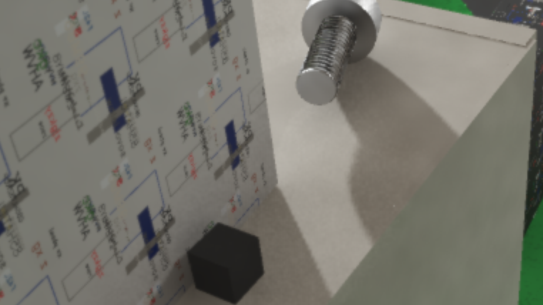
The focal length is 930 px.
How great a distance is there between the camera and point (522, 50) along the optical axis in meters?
0.462

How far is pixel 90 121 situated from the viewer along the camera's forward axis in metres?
0.281

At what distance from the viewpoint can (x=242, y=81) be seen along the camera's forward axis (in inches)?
13.87

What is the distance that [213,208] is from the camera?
1.161ft

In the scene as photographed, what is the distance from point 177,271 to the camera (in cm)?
34.2

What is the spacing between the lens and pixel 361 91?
447mm
